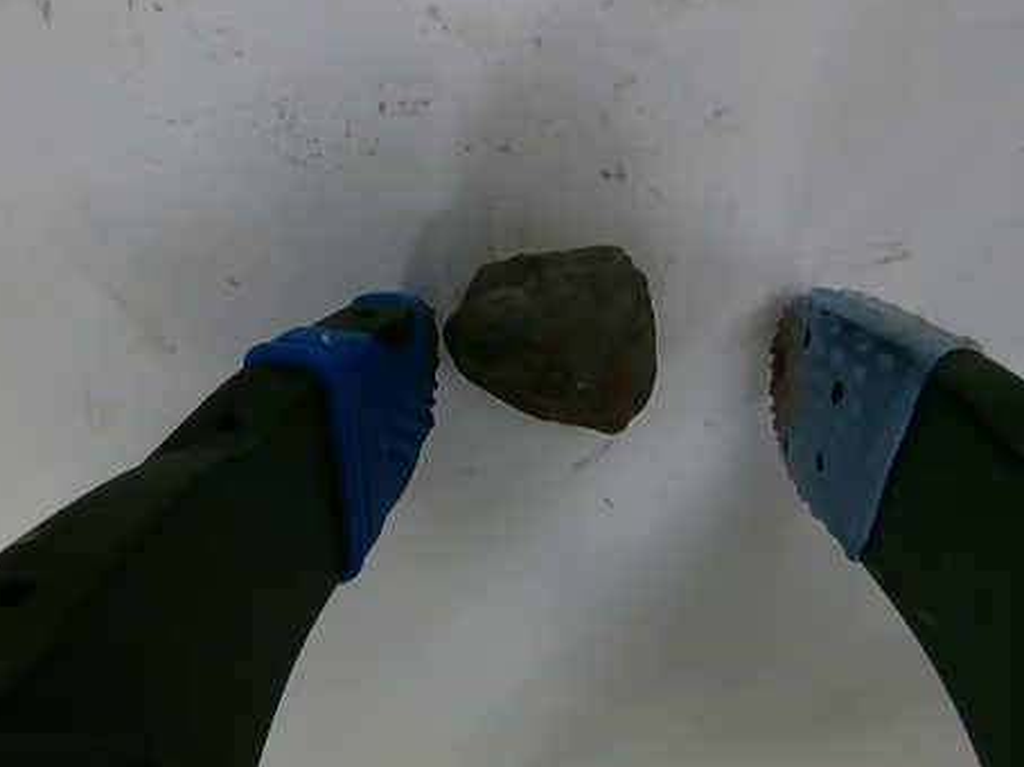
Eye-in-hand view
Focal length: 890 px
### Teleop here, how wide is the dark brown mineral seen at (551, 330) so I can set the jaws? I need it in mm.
25 mm

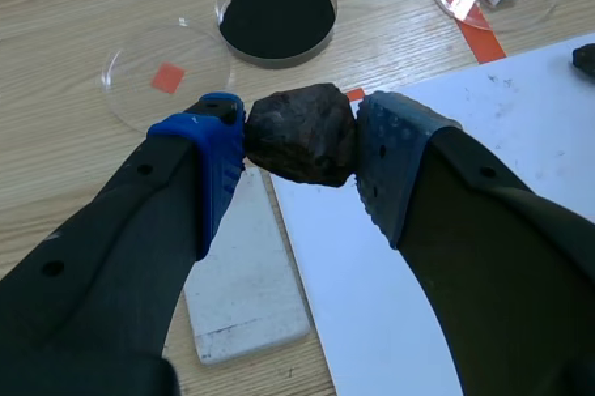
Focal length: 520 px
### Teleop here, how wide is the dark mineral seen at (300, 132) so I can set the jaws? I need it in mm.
32 mm

